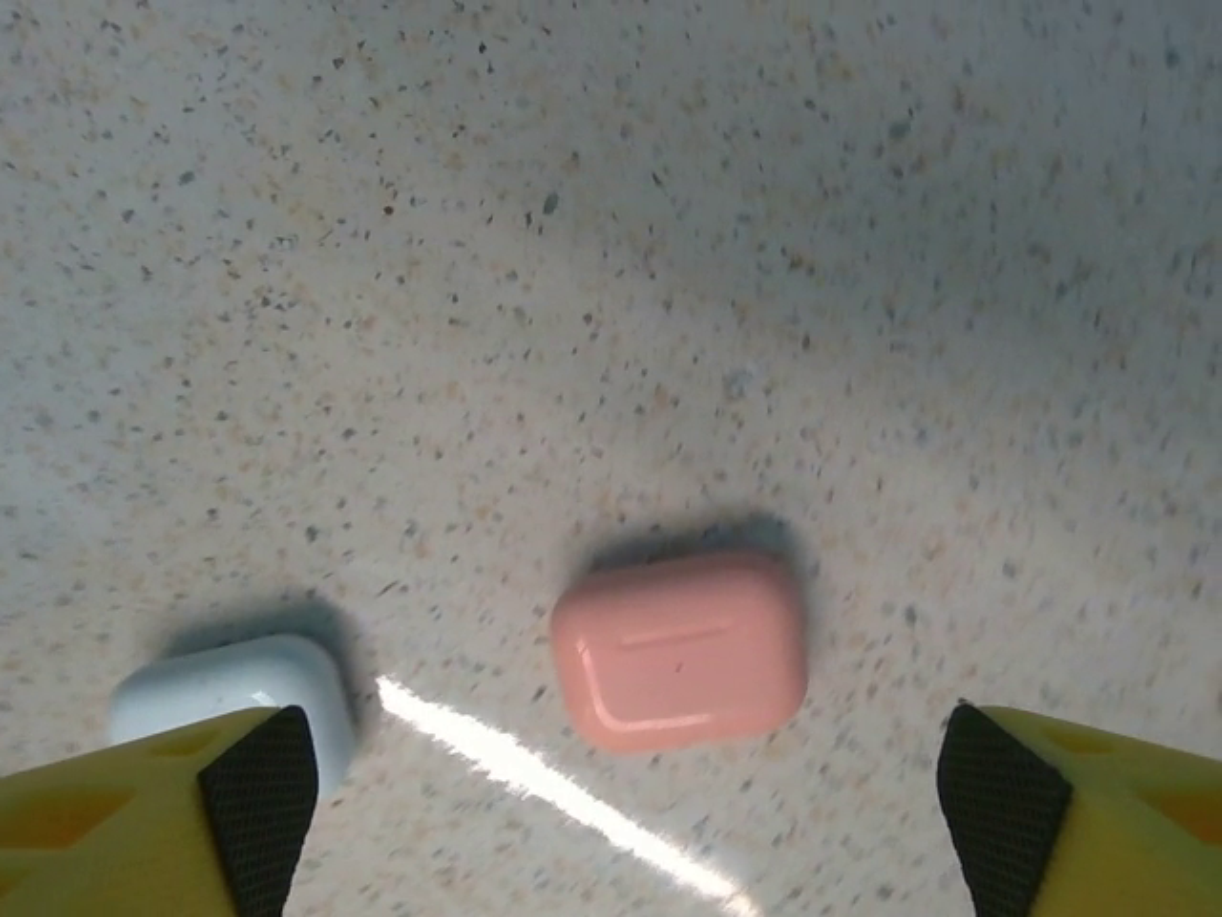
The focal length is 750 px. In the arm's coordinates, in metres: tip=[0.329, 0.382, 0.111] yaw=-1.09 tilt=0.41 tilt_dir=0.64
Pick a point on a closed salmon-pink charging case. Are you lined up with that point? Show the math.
Closed salmon-pink charging case: at (678, 650)
Where the gripper would land: (646, 597)
Error right in the picture ~ 0.008 m
Error up in the picture ~ -0.012 m
Picture right, in the arm's axes = (cos(yaw), sin(yaw)) = (cos(-1.09), sin(-1.09)) = (0.462, -0.887)
Picture up, in the arm's axes = (-sin(yaw), cos(yaw)) = (0.887, 0.462)
Move = error right * picture right + error up * picture up = 0.008 * (0.462, -0.887) + (-0.012) * (0.887, 0.462) = (-0.007, -0.013) m
Target = tip + move = (0.329, 0.382) + (-0.007, -0.013) = (0.322, 0.369) m
Distance to move = sqrt((-0.007)**2 + (-0.013)**2) = 0.015 m
Lined up (within 0.02 m)? 0.015 < 0.02, so yes
